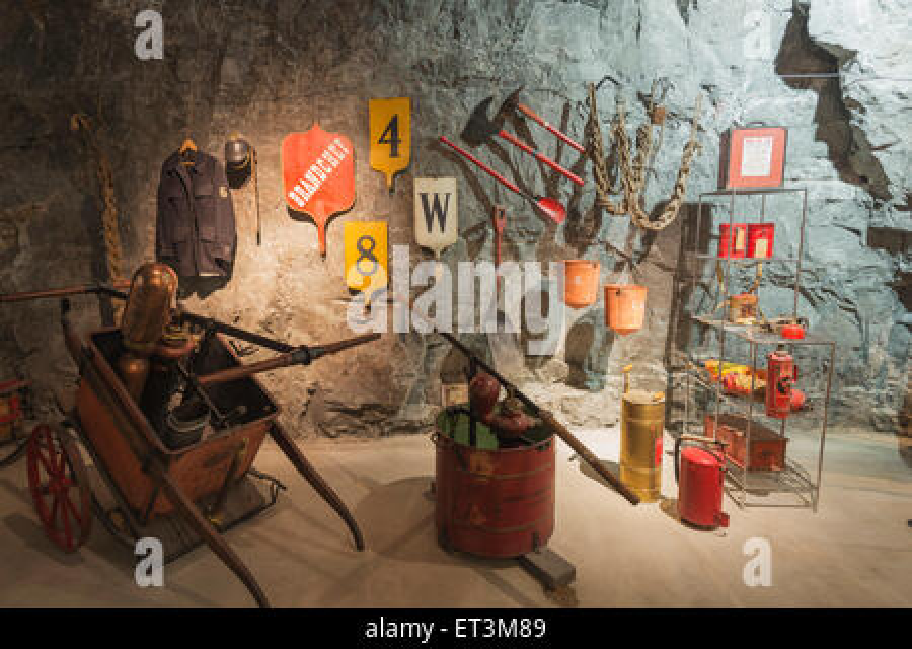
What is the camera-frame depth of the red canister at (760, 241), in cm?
349.2
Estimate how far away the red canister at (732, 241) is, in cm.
357.8
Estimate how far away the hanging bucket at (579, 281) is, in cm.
386.3
